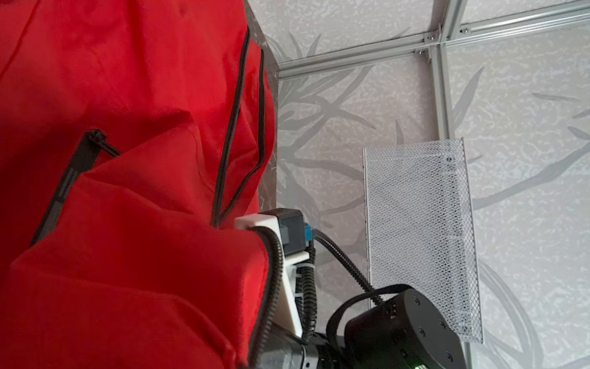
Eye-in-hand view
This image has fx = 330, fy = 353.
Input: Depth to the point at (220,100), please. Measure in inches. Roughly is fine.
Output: 15 in
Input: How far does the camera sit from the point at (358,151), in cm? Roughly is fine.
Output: 86 cm
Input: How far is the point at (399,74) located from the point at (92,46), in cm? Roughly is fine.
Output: 77 cm
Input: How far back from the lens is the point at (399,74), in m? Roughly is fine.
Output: 0.87 m
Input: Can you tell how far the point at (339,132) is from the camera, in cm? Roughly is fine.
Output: 88 cm
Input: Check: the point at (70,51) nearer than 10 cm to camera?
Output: no
